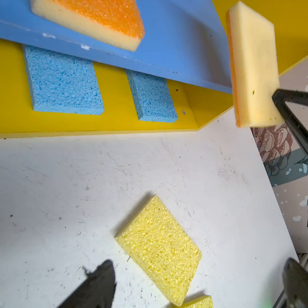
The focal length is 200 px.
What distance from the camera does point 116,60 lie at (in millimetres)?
174

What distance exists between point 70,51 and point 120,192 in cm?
17.8

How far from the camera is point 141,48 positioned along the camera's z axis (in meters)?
0.188

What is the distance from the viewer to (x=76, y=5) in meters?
0.137

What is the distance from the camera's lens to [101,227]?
25.9 cm

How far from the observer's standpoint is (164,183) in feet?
1.101

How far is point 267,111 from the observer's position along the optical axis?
0.199 meters

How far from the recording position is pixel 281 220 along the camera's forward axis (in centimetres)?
52.0

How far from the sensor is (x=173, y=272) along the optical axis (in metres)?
0.268

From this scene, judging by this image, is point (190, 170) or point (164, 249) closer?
point (164, 249)

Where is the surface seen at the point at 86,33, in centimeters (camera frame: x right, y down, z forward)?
(-4.5, -8.0, 15.4)

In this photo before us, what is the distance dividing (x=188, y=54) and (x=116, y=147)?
0.159 m

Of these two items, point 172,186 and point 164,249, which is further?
point 172,186

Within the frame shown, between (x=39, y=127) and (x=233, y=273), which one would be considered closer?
(x=39, y=127)

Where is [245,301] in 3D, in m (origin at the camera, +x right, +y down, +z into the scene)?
(0.170, 0.258, 0.335)

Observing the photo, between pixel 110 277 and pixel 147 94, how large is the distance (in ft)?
0.948

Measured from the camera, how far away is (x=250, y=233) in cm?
41.5

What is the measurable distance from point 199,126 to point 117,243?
26.8cm

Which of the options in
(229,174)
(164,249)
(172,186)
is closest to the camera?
(164,249)

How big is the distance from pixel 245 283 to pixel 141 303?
227 millimetres

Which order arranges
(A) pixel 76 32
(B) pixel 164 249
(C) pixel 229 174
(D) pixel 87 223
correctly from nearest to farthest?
(A) pixel 76 32 < (D) pixel 87 223 < (B) pixel 164 249 < (C) pixel 229 174

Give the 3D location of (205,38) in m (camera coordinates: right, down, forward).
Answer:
(0.077, -0.161, 0.283)

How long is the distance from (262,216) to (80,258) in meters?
0.431
